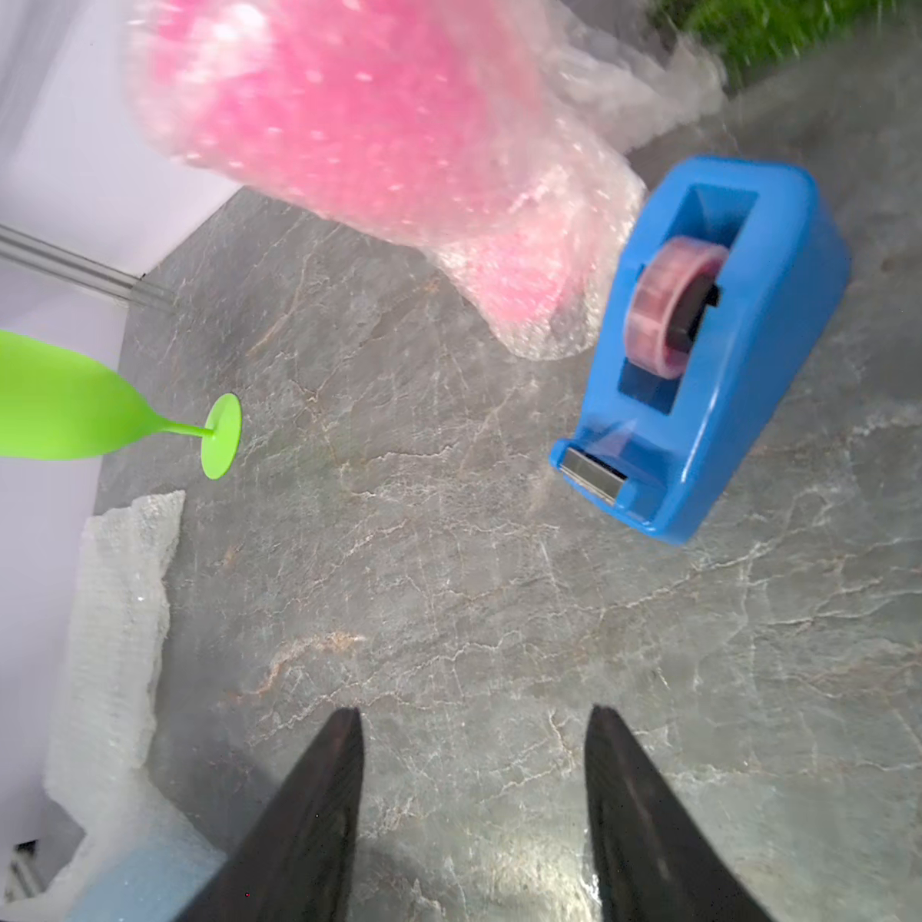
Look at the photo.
Move the jaws to point at the blue tape dispenser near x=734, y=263: how far each way? Report lengths in millimetres.

Needs 78 mm right and 65 mm up to point at the blue tape dispenser.

The bubble wrap near x=406, y=117: lateral and vertical shift needed to align the TCP? Report lengths in millimetres.

Slide 18 mm left and 100 mm up.

What advance is still needed to bring the fingertips level with the blue tape dispenser? Report lengths in millimetres.

100 mm in the pointing direction.

